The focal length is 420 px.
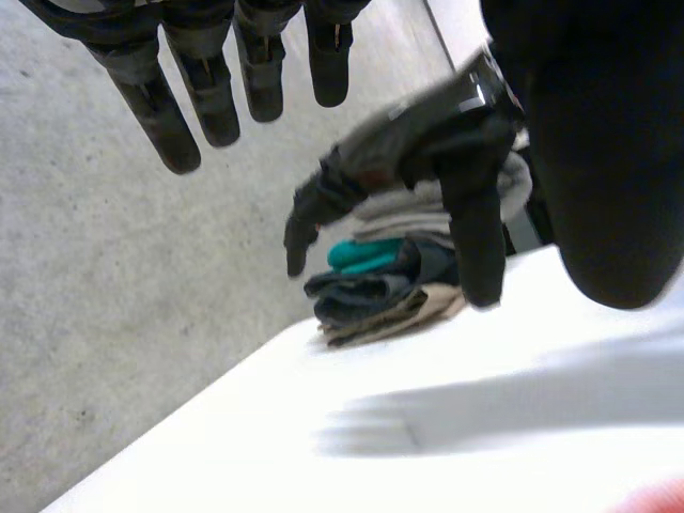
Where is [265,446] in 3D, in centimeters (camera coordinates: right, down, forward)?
(-7.6, 18.1, 40.7)

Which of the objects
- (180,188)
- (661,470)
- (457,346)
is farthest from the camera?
(180,188)

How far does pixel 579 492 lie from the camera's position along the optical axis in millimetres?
205

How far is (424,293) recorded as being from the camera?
499 mm

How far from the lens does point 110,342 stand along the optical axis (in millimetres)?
650

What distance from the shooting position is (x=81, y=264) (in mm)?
649

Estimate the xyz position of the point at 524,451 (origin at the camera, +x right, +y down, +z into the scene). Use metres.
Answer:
(0.108, 0.114, 0.248)

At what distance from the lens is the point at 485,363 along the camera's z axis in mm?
368

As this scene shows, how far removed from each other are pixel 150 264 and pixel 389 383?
1.684 feet

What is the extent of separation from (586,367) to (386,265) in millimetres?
278

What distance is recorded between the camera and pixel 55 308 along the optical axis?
0.605 m

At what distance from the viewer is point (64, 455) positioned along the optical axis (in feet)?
1.854

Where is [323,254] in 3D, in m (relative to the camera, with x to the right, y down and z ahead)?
(-0.052, -0.014, 1.099)

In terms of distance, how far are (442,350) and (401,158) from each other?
27.2 centimetres

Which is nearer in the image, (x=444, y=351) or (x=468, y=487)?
(x=468, y=487)

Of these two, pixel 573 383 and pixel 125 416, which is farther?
pixel 125 416

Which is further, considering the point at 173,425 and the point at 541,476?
the point at 173,425

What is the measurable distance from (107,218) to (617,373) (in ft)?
2.398

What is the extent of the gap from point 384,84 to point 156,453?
159.2 cm

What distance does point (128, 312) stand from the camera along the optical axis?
68.4cm

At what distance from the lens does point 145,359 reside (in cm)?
68.4

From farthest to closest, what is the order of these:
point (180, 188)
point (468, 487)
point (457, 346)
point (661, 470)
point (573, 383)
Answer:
point (180, 188)
point (457, 346)
point (573, 383)
point (468, 487)
point (661, 470)

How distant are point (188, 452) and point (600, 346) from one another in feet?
1.431
